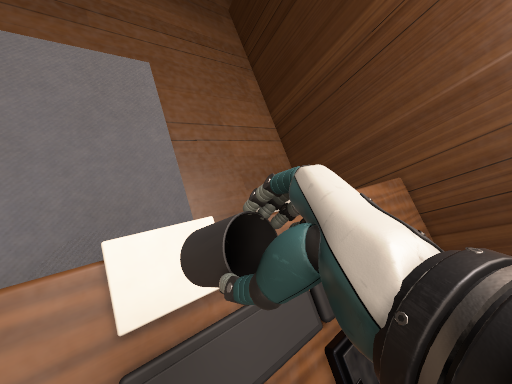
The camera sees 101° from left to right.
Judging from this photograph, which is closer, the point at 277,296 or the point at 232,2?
the point at 277,296

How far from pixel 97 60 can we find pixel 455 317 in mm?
1800

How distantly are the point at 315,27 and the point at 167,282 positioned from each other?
192.9 cm

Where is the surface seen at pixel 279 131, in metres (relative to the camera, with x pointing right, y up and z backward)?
(0.224, 0.577, -2.004)

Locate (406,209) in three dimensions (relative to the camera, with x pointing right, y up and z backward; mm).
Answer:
(831, -97, -1160)

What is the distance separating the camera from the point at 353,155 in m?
1.488

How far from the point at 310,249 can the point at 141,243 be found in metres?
0.400

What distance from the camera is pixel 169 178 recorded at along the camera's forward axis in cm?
126.0

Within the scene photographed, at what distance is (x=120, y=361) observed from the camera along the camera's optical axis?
13.29 inches

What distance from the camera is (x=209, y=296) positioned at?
44.6 cm

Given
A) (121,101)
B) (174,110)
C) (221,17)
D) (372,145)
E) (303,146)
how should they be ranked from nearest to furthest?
1. (121,101)
2. (372,145)
3. (174,110)
4. (303,146)
5. (221,17)

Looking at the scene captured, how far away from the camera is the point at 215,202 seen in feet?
4.560

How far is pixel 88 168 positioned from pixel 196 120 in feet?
2.488

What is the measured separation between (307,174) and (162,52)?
1967 mm

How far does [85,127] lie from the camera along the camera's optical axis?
1111mm

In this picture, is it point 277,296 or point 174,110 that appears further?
point 174,110

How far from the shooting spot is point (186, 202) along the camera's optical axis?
4.145ft

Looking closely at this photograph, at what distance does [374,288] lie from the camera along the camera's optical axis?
65mm

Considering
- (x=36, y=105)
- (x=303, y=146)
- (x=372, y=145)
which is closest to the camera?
(x=36, y=105)

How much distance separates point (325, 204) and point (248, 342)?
453 millimetres

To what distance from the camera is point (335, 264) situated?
3.04 inches

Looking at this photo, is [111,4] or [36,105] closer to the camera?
[36,105]

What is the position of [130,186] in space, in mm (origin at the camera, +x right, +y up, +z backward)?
(-673, 30, -1127)
